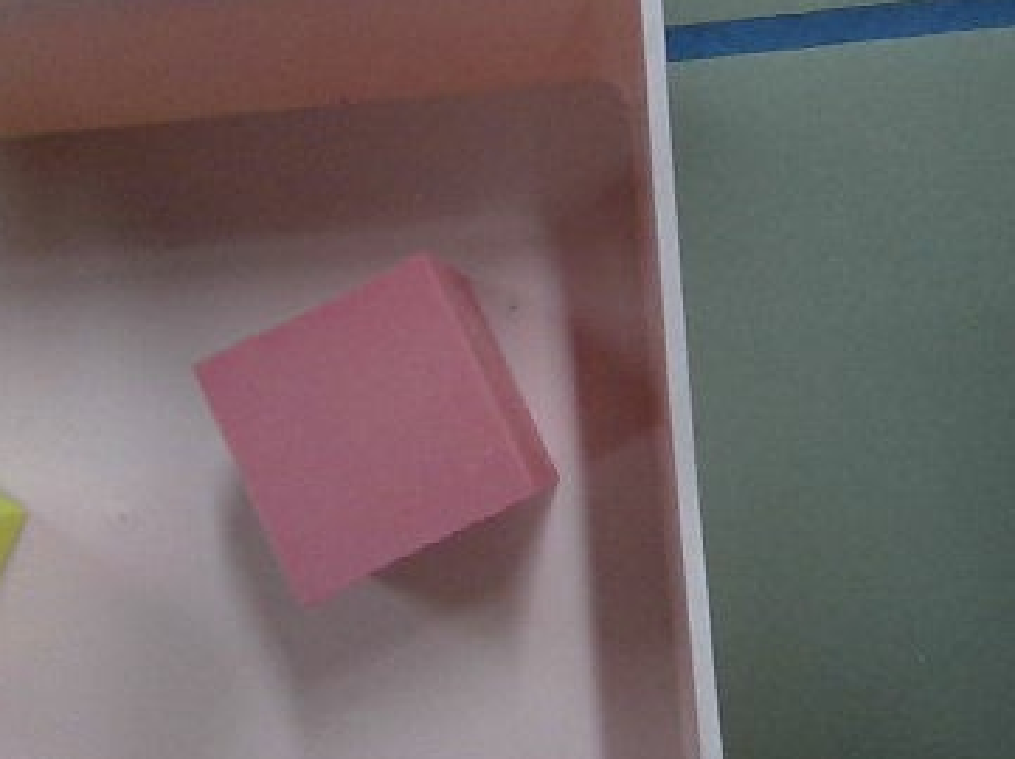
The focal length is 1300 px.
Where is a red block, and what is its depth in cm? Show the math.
Pixel: (372, 414)
Opposite edges: (318, 310), (430, 542)
Apparent span = sqrt((430 - 318)**2 + (542 - 310)**2) = 258 px
Real span ~ 6.0 cm
Depth = focal length * real span / apparent span = 1300 * 6.0 / 258 = 30.2 cm
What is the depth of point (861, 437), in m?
0.356
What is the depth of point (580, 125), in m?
0.362
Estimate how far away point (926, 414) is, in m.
0.355
